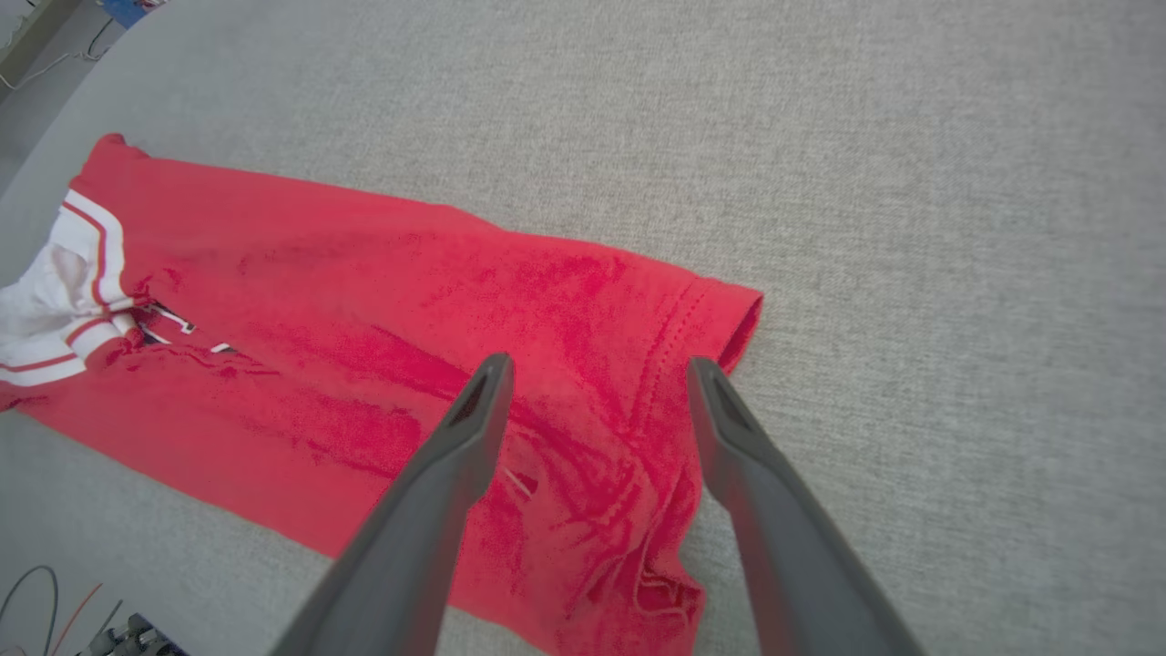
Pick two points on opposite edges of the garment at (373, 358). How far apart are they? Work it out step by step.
True size ~ 14.1 cm
Edges: (324, 553), (414, 201)
Apparent size = sqrt((414 - 324)**2 + (553 - 201)**2) = 363 px
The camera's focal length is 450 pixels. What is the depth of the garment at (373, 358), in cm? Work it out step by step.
Distance from the camera = focal length * true size / apparent size = 450 * 14.1 / 363 = 17.5 cm
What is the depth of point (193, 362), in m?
0.208
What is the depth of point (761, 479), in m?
0.073
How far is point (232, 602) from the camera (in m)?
0.180
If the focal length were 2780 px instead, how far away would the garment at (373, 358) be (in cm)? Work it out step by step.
Distance from the camera = focal length * true size / apparent size = 2780 * 14.1 / 363 = 108.0 cm
